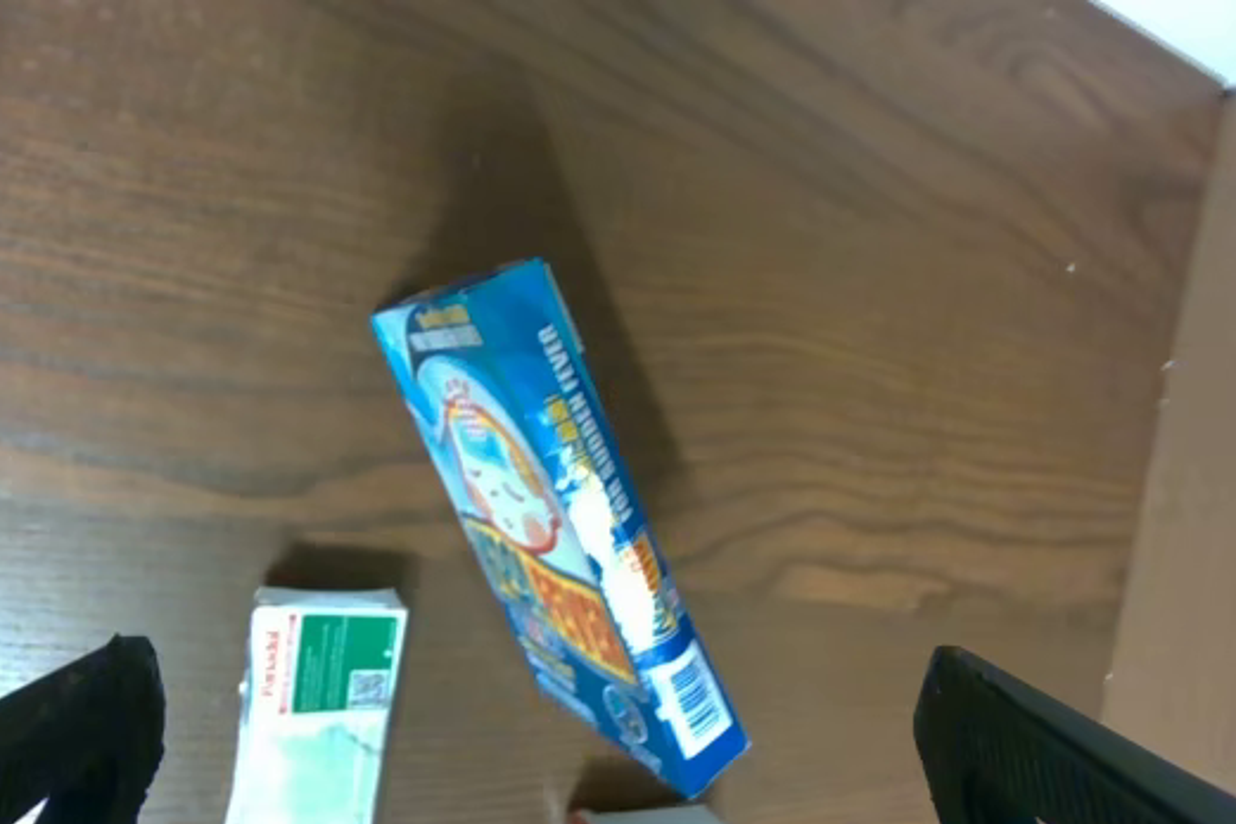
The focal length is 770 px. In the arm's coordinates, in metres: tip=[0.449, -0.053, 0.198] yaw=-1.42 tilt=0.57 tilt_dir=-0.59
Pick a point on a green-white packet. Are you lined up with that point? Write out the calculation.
Green-white packet: pixel (323, 637)
Going straight down, the gripper lands at: (317, 505)
Gap right in the image ≈ -0.001 m
Gap up in the image ≈ -0.042 m
Image right, in the arm's axes = (cos(yaw), sin(yaw)) = (cos(-1.42), sin(-1.42)) = (0.150, -0.989)
Image up, in the arm's axes = (-sin(yaw), cos(yaw)) = (0.989, 0.150)
Move = gap right * image right + gap up * image up = -0.001 * (0.150, -0.989) + (-0.042) * (0.989, 0.150) = (-0.042, -0.005) m
Goal = tip + move = (0.449, -0.053) + (-0.042, -0.005) = (0.407, -0.058) m
Distance to move = sqrt((-0.042)^2 + (-0.005)^2) = 0.042 m
Lined up (within 0.02 m)? 0.042 >= 0.02, so no
